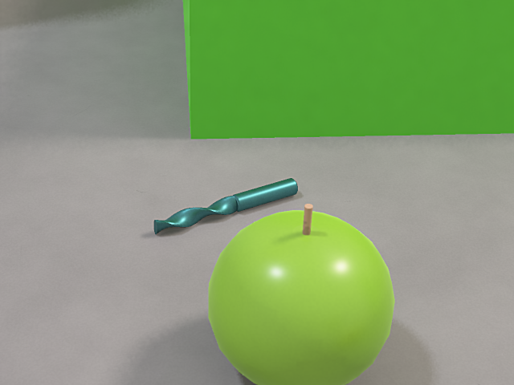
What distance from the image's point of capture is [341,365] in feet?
0.804

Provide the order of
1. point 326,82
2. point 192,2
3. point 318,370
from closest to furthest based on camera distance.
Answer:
point 318,370
point 192,2
point 326,82

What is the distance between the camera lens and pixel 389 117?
40.7 cm

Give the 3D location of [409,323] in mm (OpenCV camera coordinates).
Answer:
(56, 48, 301)

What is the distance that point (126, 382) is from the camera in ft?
0.894

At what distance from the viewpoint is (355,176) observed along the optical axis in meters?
0.381

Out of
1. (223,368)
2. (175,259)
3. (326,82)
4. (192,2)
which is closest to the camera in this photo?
(223,368)

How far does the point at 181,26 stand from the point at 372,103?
0.166 metres

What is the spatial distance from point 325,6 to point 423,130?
0.282 ft

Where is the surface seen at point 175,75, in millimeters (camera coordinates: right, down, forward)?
(-46, -65, 460)

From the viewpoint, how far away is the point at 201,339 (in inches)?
11.43

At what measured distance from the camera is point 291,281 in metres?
0.240

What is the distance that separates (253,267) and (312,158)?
0.155 m

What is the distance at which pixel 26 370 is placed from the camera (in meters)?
0.275

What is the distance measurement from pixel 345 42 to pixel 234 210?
0.097m

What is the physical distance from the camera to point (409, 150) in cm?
40.2

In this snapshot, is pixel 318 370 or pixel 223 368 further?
pixel 223 368

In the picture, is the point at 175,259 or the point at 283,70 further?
the point at 283,70

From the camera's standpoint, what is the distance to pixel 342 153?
15.65 inches

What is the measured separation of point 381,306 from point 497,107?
7.73 inches

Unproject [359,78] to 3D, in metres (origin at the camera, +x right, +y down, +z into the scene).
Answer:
(0.049, -0.055, 0.393)

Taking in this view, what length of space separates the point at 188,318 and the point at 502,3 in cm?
20.7

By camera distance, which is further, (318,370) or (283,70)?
(283,70)
